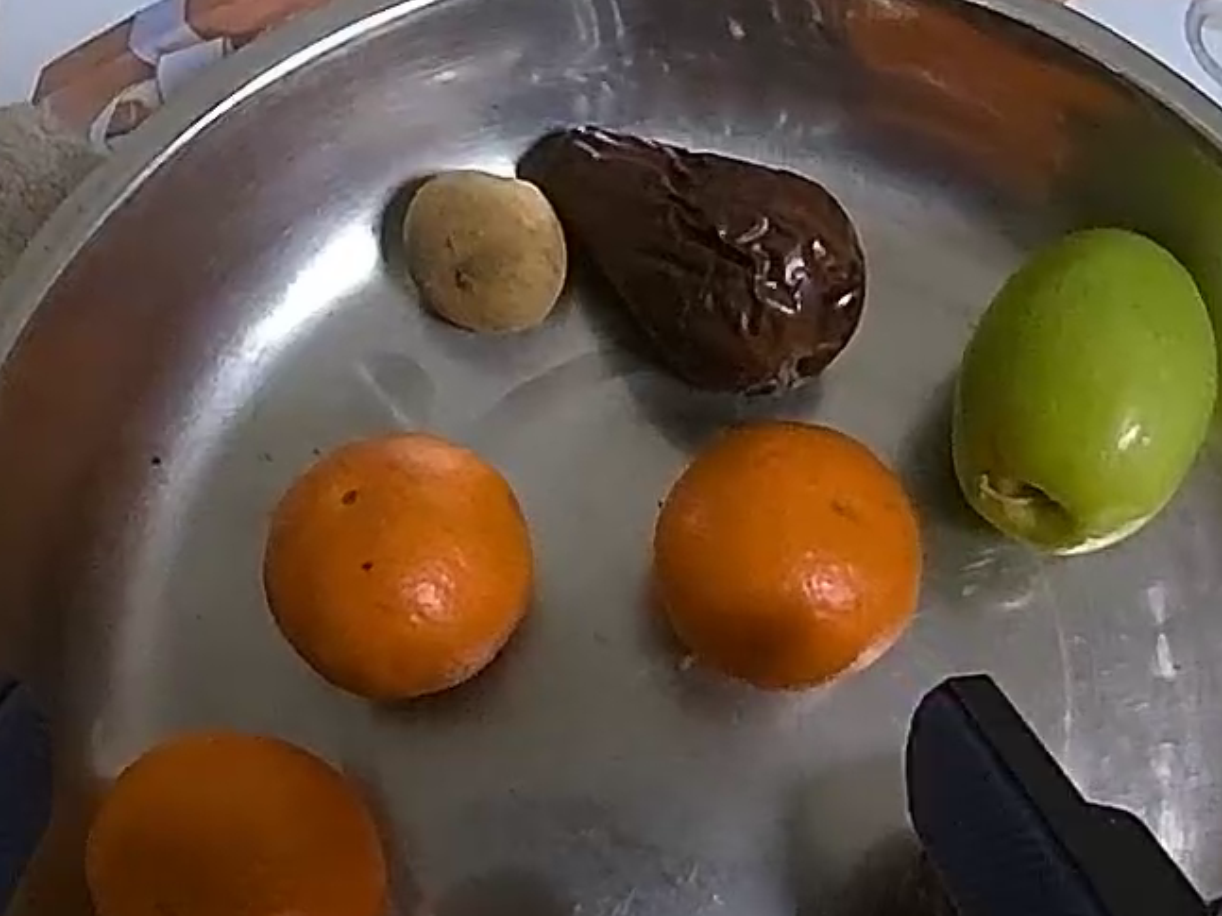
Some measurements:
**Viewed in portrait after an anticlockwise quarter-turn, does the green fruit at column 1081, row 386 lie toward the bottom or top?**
top

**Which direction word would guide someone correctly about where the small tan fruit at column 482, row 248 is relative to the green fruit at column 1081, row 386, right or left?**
left

